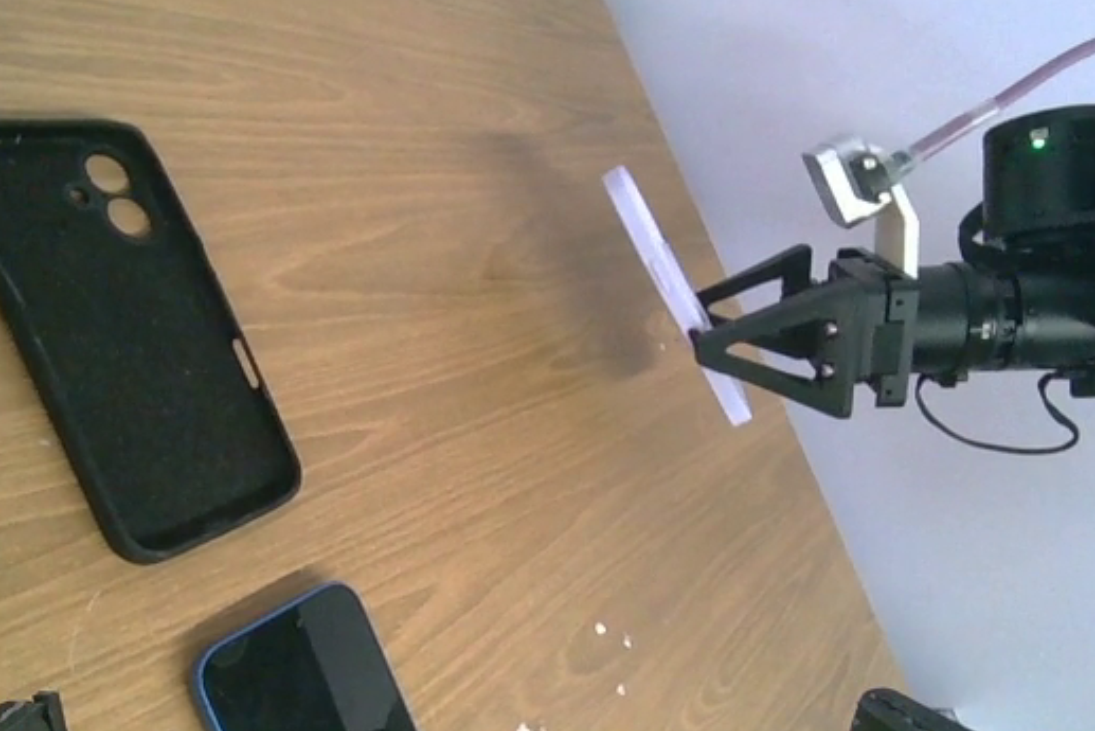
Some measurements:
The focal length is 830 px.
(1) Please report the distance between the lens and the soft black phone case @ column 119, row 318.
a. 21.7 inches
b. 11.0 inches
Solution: b.
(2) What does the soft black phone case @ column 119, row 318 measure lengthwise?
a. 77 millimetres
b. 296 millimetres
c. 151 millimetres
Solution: c.
